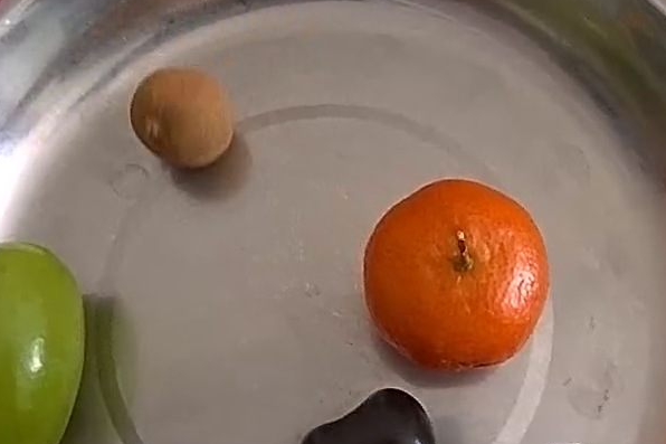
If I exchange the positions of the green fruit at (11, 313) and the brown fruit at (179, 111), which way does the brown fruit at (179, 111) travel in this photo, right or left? Left
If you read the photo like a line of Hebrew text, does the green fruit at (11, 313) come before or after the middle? After
